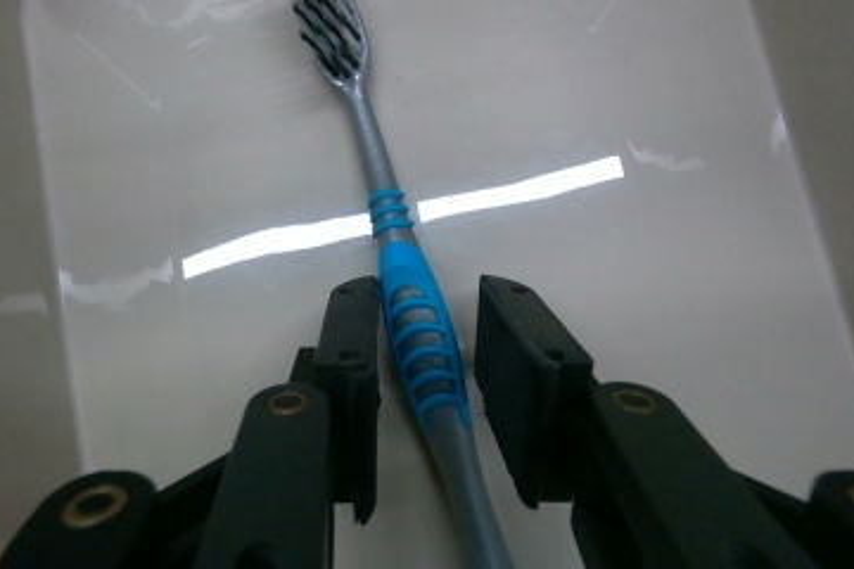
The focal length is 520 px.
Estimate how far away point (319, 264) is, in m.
0.118
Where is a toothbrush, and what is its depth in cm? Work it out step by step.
Location: (406, 269)
Edges: (380, 291), (435, 275)
Span in the image = √((435 − 380)² + (291 − 275)²) = 57 px
Actual span ≈ 1.0 cm
Depth = focal length × actual span ÷ span in the image = 520 × 1.0 ÷ 57 = 9.1 cm
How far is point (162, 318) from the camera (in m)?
0.118
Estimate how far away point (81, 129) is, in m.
0.122
